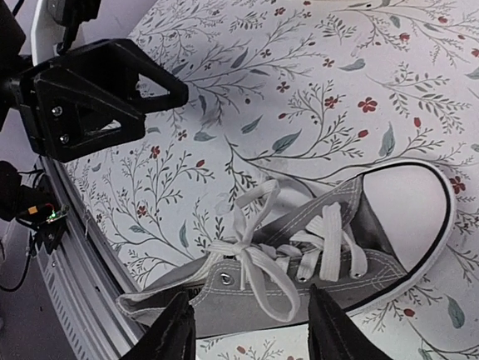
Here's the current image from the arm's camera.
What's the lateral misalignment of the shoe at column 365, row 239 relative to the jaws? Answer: 0.072 meters right
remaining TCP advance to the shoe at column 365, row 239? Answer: 0.061 meters
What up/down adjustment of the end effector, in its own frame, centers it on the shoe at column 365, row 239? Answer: 0.026 meters down
